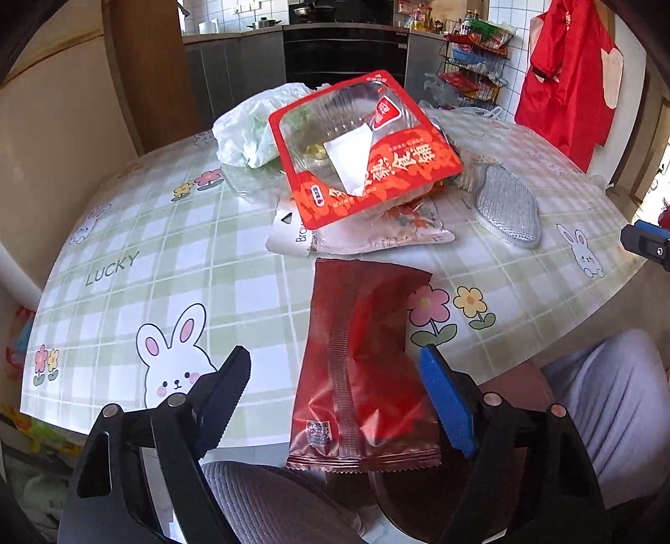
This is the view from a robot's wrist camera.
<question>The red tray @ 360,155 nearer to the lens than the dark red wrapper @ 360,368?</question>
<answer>No.</answer>
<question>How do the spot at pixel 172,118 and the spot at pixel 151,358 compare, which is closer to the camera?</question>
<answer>The spot at pixel 151,358.</answer>
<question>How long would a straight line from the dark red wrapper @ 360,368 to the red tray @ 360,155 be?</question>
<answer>18.3 cm.</answer>
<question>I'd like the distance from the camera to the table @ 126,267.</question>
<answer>21.7 cm.</answer>
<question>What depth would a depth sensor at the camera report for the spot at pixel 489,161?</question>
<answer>34.5 cm.</answer>
